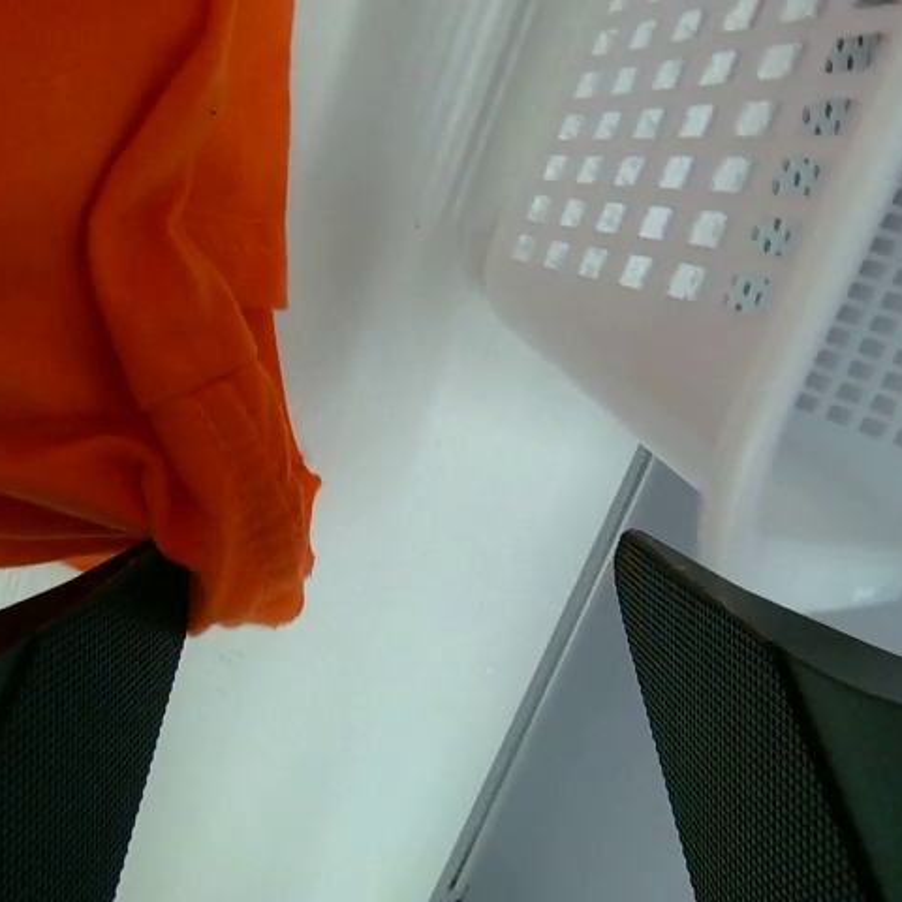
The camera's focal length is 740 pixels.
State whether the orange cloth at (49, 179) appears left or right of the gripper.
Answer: The answer is left.
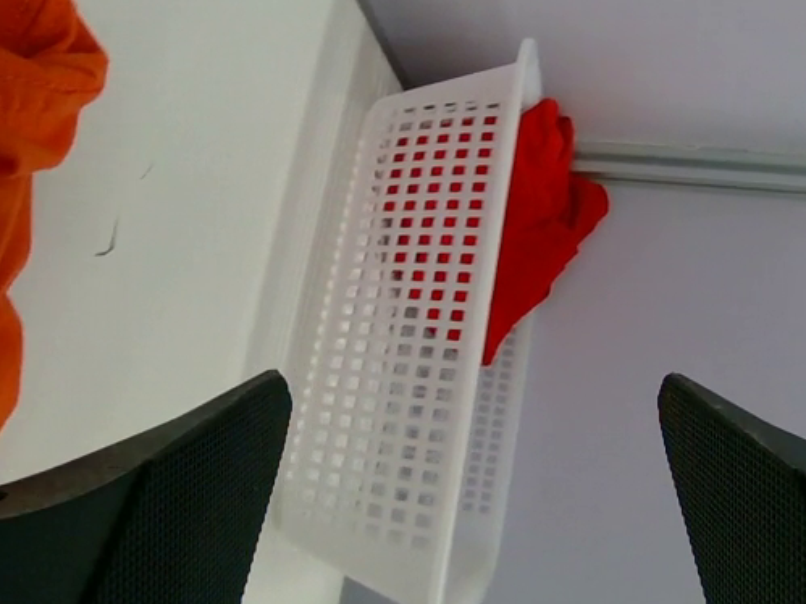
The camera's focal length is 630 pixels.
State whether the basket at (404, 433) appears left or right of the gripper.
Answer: The answer is left.
